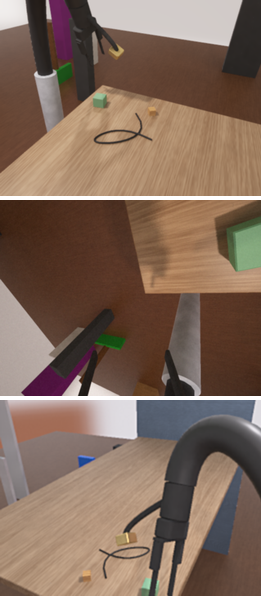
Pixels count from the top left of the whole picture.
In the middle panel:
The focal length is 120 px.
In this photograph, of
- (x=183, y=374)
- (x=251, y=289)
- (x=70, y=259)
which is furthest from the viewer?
(x=70, y=259)

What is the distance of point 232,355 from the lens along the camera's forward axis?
1318mm

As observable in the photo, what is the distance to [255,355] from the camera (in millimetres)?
1202

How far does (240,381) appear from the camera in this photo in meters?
1.457

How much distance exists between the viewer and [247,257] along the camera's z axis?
0.108 m

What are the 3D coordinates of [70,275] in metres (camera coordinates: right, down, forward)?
(-0.884, -0.329, 1.785)

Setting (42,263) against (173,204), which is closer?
(173,204)

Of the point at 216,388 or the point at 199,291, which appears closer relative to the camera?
the point at 199,291

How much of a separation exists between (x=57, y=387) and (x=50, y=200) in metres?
2.684

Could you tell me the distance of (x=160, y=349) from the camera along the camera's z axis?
1794 mm

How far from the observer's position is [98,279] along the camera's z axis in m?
1.580

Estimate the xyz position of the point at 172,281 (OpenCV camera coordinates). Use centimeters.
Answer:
(6.6, -2.6, 18.7)

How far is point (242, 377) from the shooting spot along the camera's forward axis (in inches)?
55.60

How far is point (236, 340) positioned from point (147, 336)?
38.81 inches

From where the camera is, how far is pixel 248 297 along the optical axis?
96.7cm

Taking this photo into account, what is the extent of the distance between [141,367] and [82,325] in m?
1.419

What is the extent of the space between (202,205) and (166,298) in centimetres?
121.3
